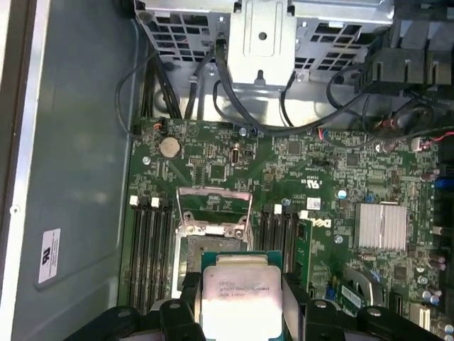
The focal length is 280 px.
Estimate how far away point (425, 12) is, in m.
0.200
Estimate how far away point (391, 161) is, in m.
0.276
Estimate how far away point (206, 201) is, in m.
0.278
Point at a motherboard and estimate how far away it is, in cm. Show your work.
Pixel: (345, 212)
Opposite edges: (125, 212), (431, 234)
Span in the image = sqrt((431 - 125)**2 + (234 - 212)**2) = 307 px
Actual span ~ 29.9 cm
Depth = focal length * actual span / span in the image = 280 * 29.9 / 307 = 27.3 cm
